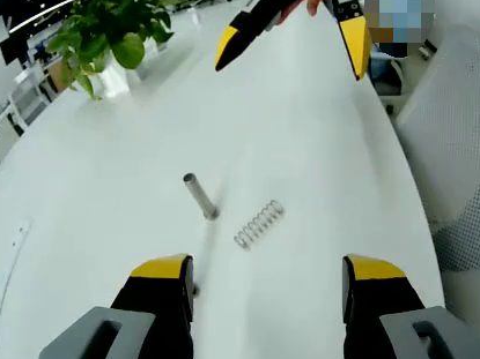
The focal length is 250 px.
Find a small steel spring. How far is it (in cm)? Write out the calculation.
Position in the image: (253, 230)
Edge pixels: (239, 244), (280, 203)
Size in pixels = sqrt((280 - 239)**2 + (244 - 203)**2) = 58 px
Real size ~ 5.5 cm
Depth = focal length * real size / size in pixels = 250 * 5.5 / 58 = 23.7 cm
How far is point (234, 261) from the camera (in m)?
0.198
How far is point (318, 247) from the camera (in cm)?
19.4
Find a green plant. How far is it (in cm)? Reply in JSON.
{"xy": [127, 13], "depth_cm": 41.6}
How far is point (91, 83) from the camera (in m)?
0.517
